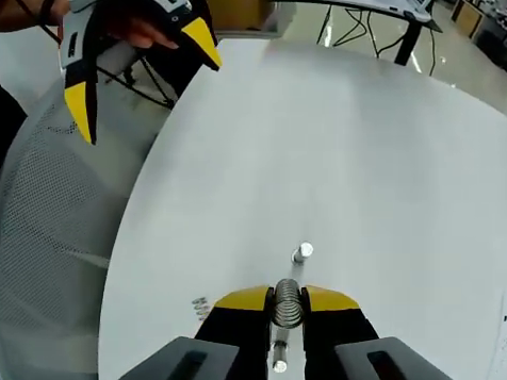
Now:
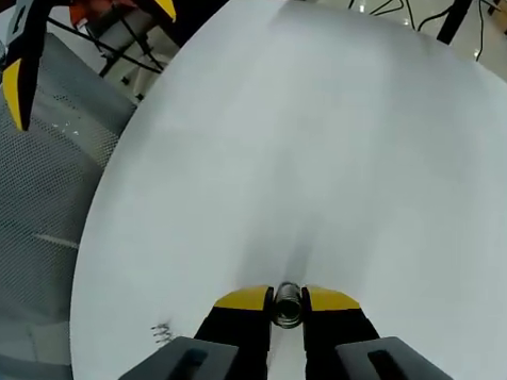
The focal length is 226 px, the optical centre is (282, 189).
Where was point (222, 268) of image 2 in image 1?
[247, 249]
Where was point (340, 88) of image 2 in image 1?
[318, 113]
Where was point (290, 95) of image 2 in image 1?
[282, 121]
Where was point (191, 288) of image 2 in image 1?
[223, 269]
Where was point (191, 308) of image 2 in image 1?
[224, 284]
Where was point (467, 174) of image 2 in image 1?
[423, 164]
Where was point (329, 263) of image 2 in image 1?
[326, 236]
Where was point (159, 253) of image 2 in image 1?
[194, 245]
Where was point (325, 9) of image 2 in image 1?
[301, 45]
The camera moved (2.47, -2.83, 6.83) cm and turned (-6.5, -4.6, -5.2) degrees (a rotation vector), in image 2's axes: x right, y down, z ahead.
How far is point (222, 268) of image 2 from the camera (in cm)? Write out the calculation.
Same point in image 1: (247, 249)
Lens distortion: too large to triangulate
Depth ≈ 16.2 cm
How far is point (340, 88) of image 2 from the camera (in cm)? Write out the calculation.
Same point in image 1: (318, 113)
Lens distortion: too large to triangulate
Depth ≈ 21.2 cm
